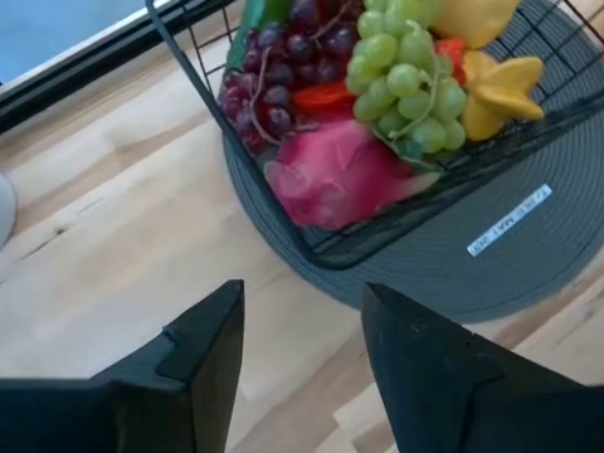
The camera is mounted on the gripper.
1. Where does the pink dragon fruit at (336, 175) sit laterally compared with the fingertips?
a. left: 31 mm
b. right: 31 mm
b
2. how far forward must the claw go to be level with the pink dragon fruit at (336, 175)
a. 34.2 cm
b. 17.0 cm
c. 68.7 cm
b
